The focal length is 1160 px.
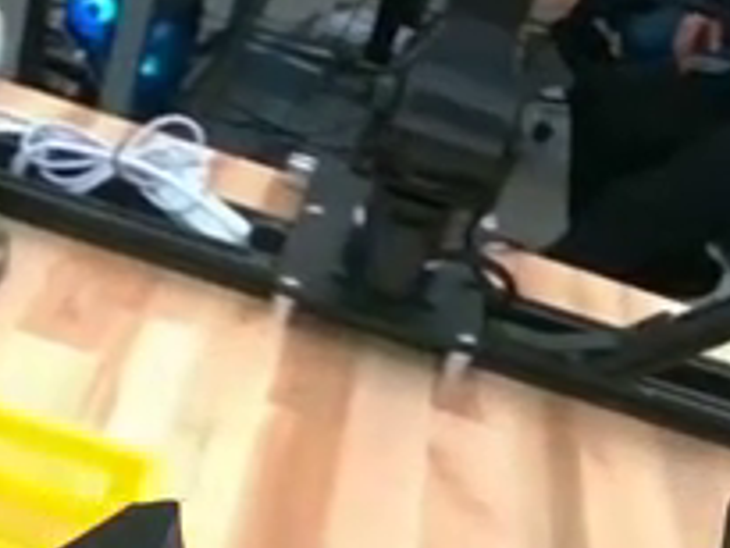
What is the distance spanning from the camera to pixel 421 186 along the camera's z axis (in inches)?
25.38

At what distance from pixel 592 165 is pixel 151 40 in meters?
0.895

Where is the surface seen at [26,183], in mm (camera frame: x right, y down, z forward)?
(-200, -53, 686)

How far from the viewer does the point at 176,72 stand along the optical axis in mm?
2515

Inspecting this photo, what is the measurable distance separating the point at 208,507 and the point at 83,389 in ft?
0.317

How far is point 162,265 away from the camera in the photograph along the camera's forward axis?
684 millimetres

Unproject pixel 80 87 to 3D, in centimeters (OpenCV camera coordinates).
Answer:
(-59.3, -38.5, 243.2)

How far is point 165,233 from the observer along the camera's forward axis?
684 millimetres

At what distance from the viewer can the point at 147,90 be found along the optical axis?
2.262m

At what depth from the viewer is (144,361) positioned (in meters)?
0.595

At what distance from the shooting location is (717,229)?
6.251 feet

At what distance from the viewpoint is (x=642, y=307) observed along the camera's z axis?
82.2 centimetres

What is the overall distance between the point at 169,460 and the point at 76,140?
0.271 metres

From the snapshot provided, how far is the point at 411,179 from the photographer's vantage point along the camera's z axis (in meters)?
0.640

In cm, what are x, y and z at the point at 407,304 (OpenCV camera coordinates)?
(2.5, 1.9, 68.2)
